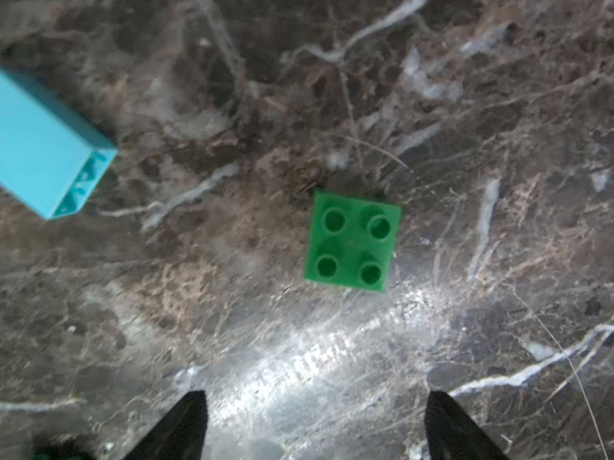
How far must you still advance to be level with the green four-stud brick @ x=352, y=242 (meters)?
0.035 metres.
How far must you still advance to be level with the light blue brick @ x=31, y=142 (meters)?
0.042 metres.
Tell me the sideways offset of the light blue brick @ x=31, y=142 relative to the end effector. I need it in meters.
Left 0.098 metres.
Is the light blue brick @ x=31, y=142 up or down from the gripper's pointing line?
Up.
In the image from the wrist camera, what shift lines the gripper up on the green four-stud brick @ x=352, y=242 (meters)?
Right 0.014 metres, then up 0.036 metres.
